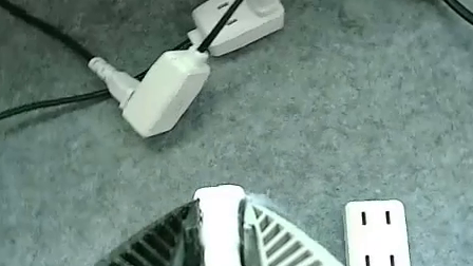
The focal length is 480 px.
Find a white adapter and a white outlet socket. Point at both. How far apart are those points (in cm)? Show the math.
White adapter: at (165, 93), depth ≈ 25.2 cm
White outlet socket: at (377, 248), depth ≈ 23.8 cm
Gap across the image ≈ 13.4 cm
Depth gap = 25.2 - 23.8 = 1.4 cm
Total distance = sqrt(gap across the image^2 + depth gap^2) = sqrt(13.4^2 + 1.4^2) = 13.5 cm
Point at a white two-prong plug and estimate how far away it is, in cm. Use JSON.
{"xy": [219, 211], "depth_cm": 13.3}
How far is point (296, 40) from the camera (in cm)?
29.1
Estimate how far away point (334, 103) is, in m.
0.279
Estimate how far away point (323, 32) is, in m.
0.290
